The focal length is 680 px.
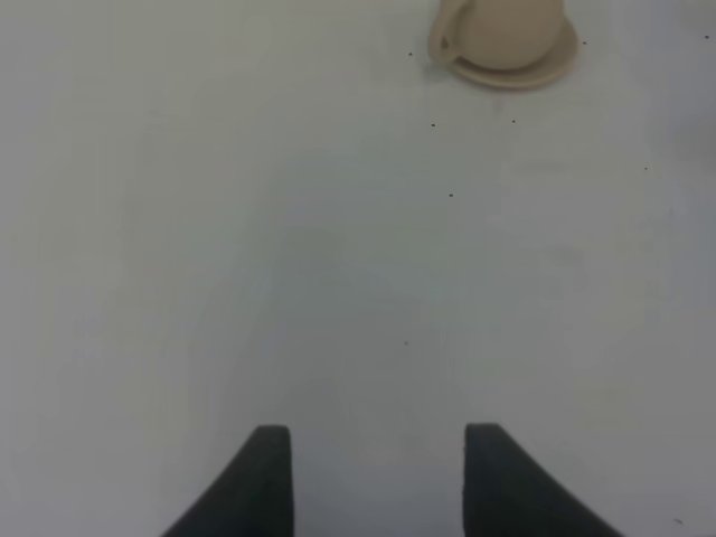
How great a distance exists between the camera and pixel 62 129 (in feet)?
1.634

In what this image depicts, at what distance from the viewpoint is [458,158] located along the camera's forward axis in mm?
467

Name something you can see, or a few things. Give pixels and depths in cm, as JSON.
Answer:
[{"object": "teapot", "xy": [503, 29], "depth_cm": 48.1}]

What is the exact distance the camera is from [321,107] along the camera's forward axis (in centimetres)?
50.1

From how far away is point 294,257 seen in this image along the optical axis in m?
0.428

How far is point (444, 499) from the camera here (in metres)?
0.347

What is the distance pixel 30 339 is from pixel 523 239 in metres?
0.304

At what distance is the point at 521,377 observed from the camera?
38.1cm

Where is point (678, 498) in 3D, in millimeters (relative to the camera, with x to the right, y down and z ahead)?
(162, 116, 345)

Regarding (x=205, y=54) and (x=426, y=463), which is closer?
(x=426, y=463)

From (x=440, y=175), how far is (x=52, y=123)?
0.935 ft

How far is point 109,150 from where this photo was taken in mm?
484

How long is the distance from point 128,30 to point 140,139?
0.428ft

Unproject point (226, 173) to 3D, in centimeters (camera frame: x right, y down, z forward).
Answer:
(-8.9, -6.4, 46.7)

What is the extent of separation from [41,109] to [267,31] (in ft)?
0.597

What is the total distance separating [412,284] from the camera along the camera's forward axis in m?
0.414
